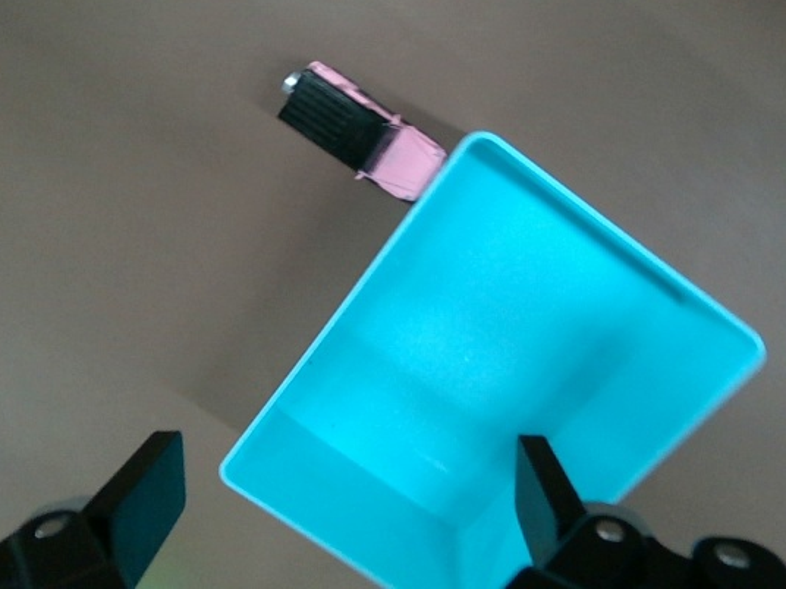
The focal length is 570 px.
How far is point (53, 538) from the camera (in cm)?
10.2
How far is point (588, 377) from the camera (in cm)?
46.5
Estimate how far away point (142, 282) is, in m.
0.483
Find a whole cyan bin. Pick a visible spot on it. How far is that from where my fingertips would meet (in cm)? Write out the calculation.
Where the fingertips would meet: pixel (354, 446), depth ≈ 16.4 cm
Whole cyan bin: pixel (508, 317), depth ≈ 46.0 cm
Forward = object depth − fingertip depth = 46.0 − 16.4 = 29.6 cm
Right of the fingertips ≈ 10.5 cm
Down from the fingertips ≈ 0.3 cm
Distance = √(forward² + right² + down²) = √(29.6² + 10.5² + 0.3²) = 31.4 cm
